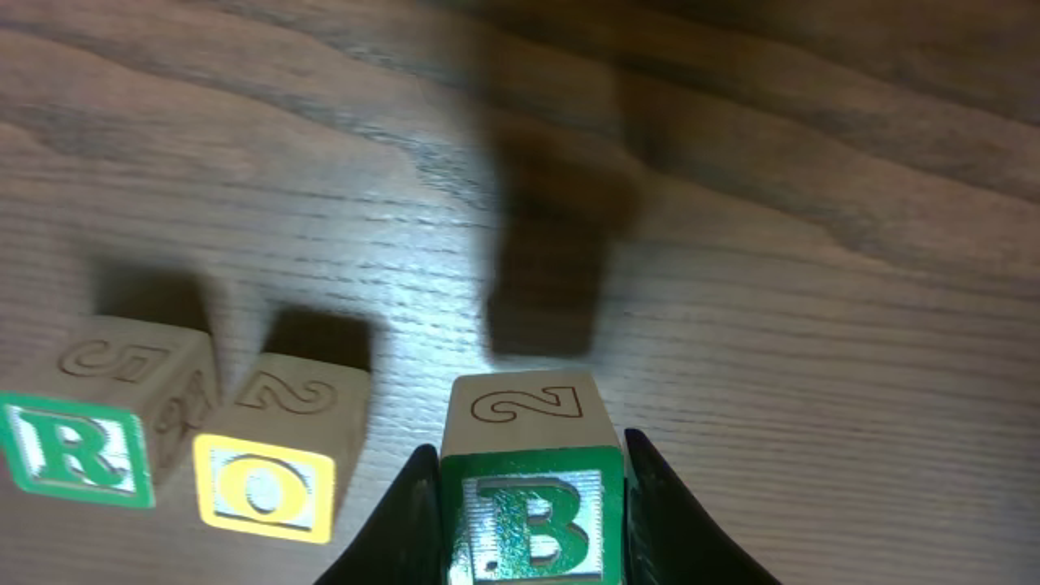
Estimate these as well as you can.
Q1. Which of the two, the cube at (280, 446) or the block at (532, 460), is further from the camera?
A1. cube

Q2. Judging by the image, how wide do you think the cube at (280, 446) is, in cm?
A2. 3

